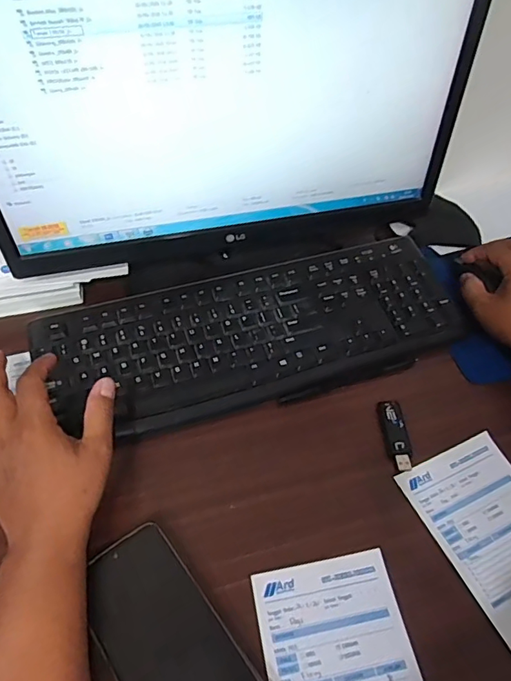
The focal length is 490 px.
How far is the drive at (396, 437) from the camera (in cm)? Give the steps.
Opposite edges: (385, 401), (405, 471)
Actual span: about 6.7 cm
Apparent span = sqrt((405 - 385)^2 + (471 - 401)^2) = 73 px
Depth = focal length * actual span / apparent span = 490 * 6.7 / 73 = 45.0 cm
